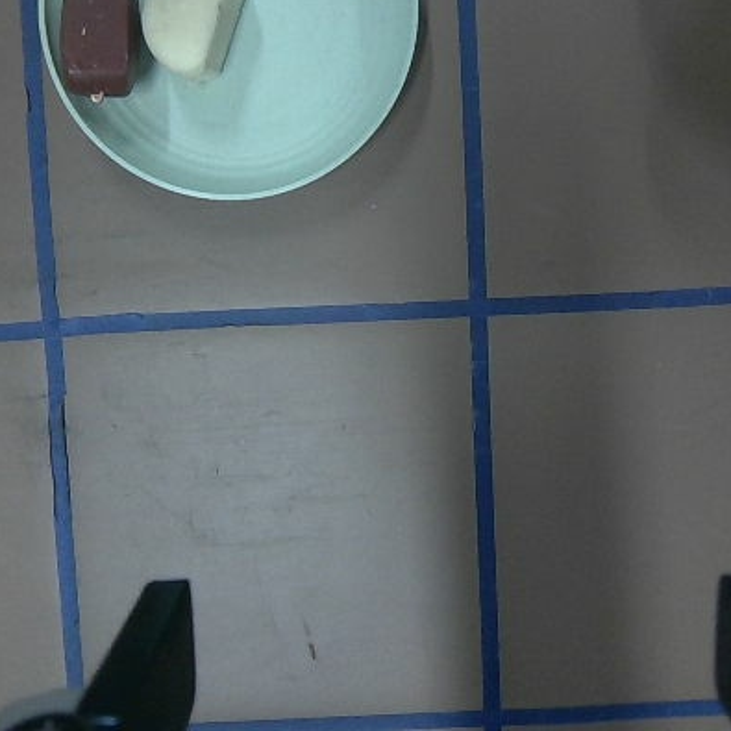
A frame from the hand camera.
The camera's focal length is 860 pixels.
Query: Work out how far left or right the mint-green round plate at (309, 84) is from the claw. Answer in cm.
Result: 5.3cm left, more or less.
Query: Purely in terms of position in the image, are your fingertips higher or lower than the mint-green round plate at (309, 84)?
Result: The fingertips are lower in the image.
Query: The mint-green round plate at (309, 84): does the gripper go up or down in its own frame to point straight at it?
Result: Move the gripper up.
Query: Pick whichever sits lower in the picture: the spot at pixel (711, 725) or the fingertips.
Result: The spot at pixel (711, 725) is lower in the picture.
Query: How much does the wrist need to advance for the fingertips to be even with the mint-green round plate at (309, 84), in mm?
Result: Roughly 327mm ahead of the tips.
